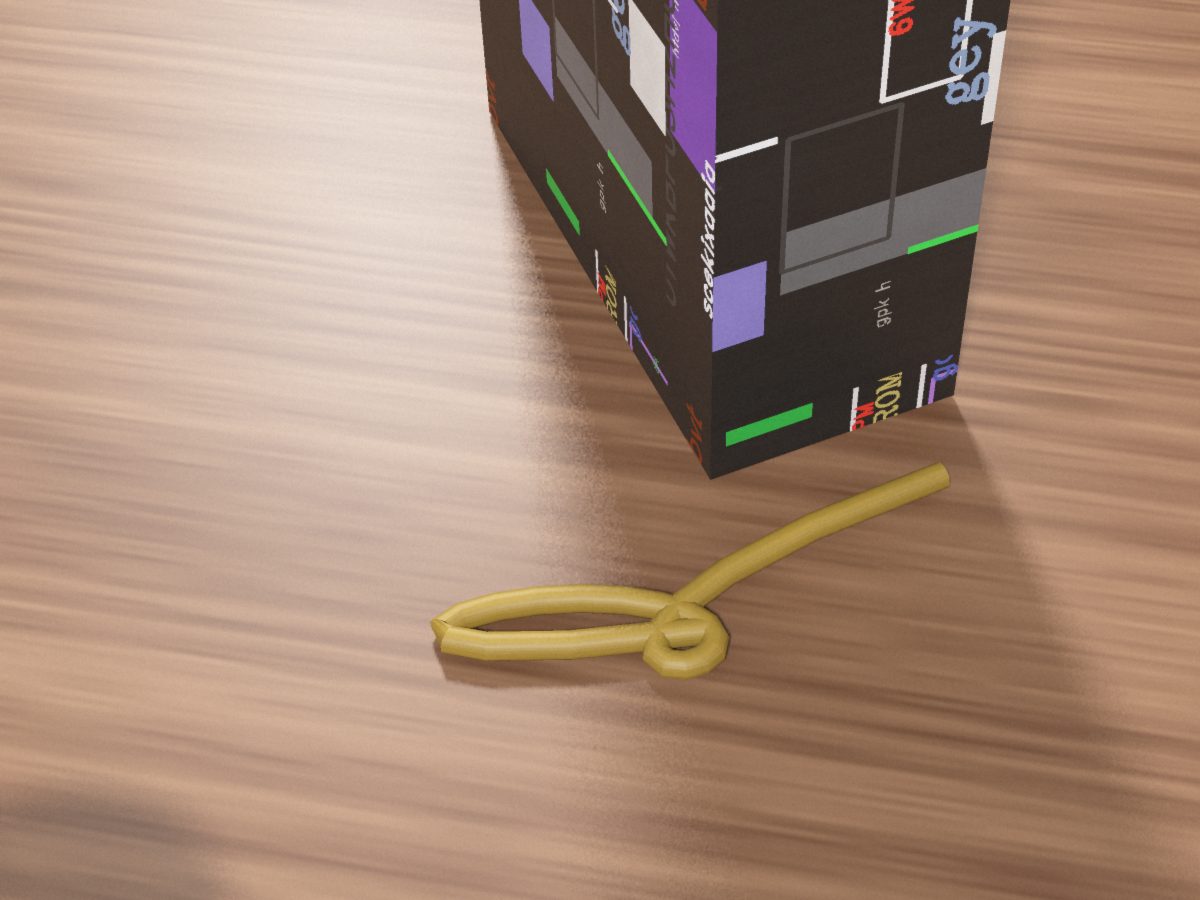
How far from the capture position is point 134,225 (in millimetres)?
557

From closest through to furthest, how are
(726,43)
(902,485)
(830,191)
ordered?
(726,43) < (830,191) < (902,485)

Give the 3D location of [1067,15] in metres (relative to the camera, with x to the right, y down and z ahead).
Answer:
(0.131, -0.122, 0.602)

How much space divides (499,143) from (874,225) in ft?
0.50

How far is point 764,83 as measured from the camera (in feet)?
1.35

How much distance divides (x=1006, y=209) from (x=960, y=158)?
0.349 ft

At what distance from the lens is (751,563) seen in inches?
18.61

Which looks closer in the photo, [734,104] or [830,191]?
[734,104]

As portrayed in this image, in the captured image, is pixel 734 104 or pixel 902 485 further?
pixel 902 485

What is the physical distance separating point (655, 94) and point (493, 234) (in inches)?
4.60

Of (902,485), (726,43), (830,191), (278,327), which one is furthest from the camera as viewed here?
(278,327)

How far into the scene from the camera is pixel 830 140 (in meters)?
0.43

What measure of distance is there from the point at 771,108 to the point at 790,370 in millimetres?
79

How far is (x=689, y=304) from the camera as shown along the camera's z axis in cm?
46.6

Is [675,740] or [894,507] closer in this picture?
[675,740]

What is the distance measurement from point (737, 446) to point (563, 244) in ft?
0.29

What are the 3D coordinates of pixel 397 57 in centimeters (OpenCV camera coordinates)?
(-5.6, -10.9, 59.8)

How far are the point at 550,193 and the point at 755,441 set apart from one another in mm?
98

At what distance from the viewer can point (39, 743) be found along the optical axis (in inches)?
17.86

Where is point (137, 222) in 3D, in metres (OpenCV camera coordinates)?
(-0.120, -0.059, 0.558)

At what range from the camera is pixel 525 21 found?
0.52m

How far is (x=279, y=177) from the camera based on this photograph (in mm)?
567

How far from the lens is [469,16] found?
609 mm
